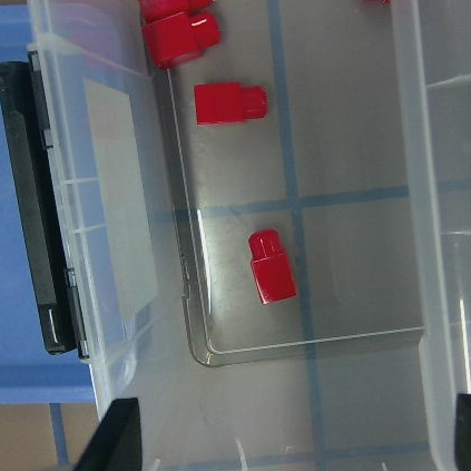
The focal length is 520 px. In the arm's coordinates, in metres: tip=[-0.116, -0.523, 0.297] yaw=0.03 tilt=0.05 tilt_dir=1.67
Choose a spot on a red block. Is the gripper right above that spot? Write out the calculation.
Red block: at (272, 272)
Spot straight below the gripper: (274, 272)
Gap right in the picture ≈ -0.002 m
Gap up in the picture ≈ 0.000 m
Picture right, in the arm's axes = (cos(yaw), sin(yaw)) = (cos(0.03), sin(0.03)) = (1.000, 0.030)
Picture up, in the arm's axes = (-sin(yaw), cos(yaw)) = (-0.030, 1.000)
Move = gap right · picture right + gap up · picture up = -0.002 · (1.000, 0.030) + 0.000 · (-0.030, 1.000) = (-0.002, 0.000) m
New position = tip + move = (-0.116, -0.523) + (-0.002, 0.000) = (-0.118, -0.523) m
Length of the move = √((-0.002)² + 0.000²) = 0.002 m
Lined up (within 0.02 m)? 0.002 < 0.02, so yes
